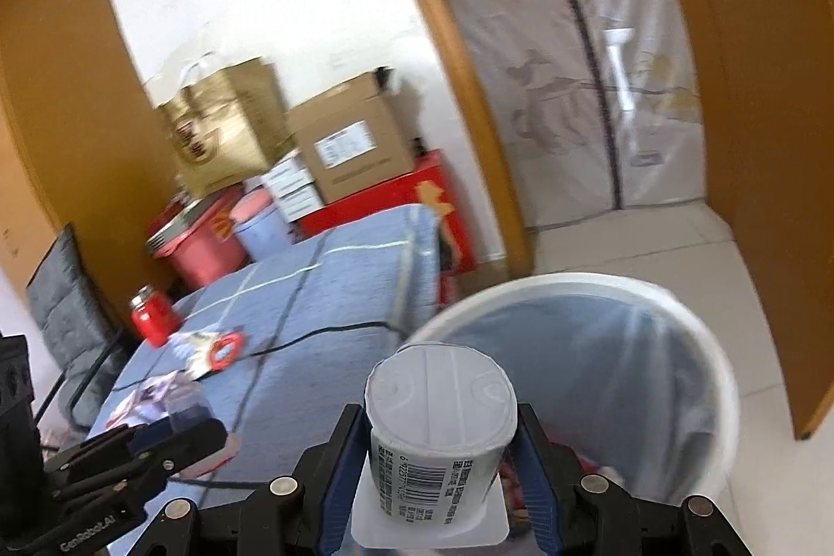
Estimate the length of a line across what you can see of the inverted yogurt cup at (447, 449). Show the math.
True size ≈ 3.7 cm
Opposite edges: (370, 443), (502, 454)
Size in pixels = √((502 − 370)² + (454 − 443)²) = 132 px
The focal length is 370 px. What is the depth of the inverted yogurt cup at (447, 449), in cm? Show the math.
Distance = focal length × true size ÷ size in pixels = 370 × 3.7 ÷ 132 = 10.4 cm
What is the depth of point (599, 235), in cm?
121.8
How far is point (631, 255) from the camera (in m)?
1.080
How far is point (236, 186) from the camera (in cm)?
101.8
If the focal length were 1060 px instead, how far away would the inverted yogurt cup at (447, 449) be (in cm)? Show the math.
Distance = focal length × true size ÷ size in pixels = 1060 × 3.7 ÷ 132 = 29.7 cm
